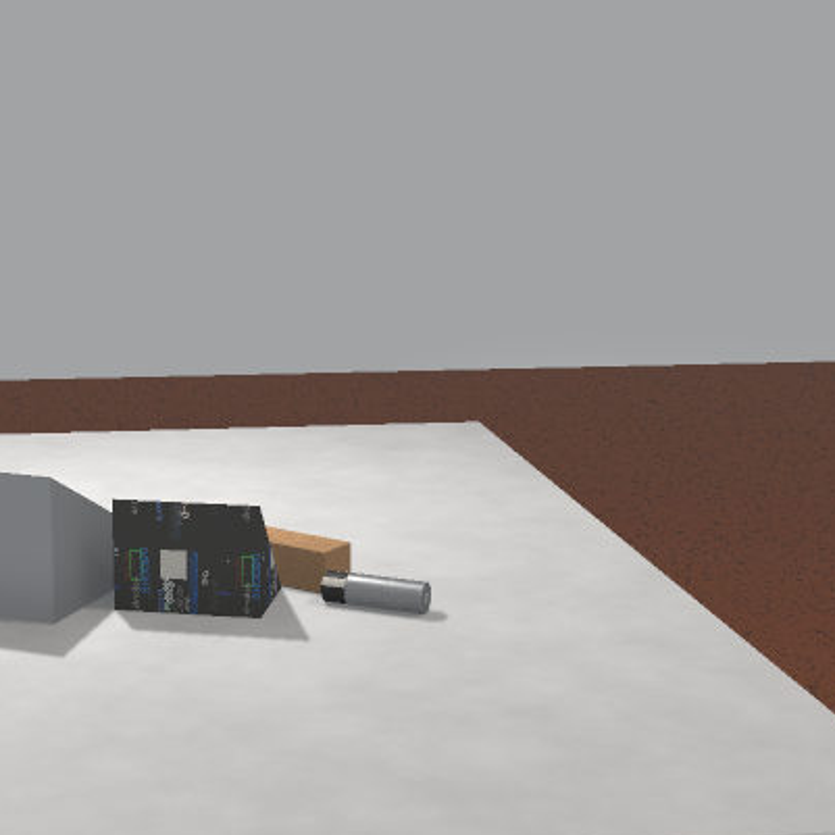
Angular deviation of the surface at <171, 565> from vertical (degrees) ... 0°
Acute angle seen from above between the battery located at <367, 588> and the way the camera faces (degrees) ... 70°
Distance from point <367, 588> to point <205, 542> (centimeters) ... 11 cm
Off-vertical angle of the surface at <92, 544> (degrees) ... 0°
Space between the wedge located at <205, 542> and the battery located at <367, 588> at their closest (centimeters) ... 3 cm
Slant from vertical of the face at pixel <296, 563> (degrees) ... 0°
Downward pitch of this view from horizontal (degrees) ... 11°
